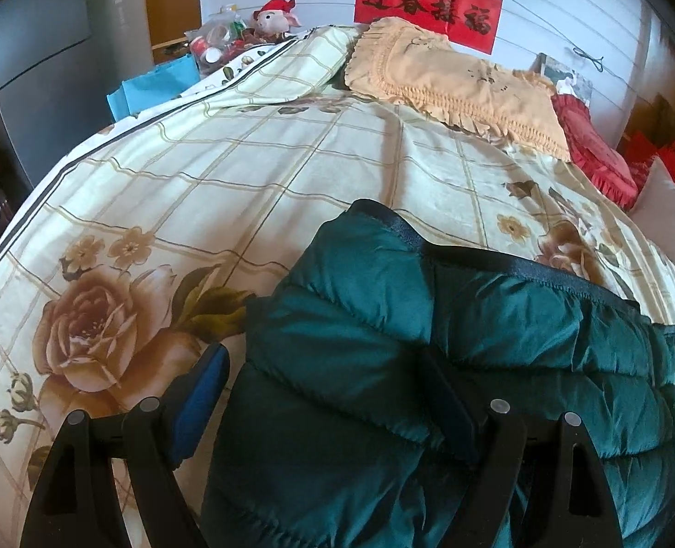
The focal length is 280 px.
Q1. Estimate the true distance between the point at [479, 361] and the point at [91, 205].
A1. ~41.4 cm

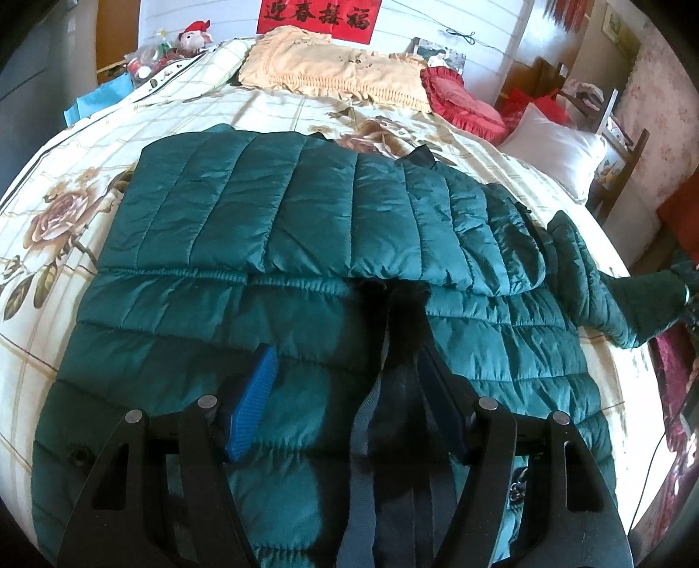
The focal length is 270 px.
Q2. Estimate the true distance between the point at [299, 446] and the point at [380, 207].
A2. ~16.0 cm

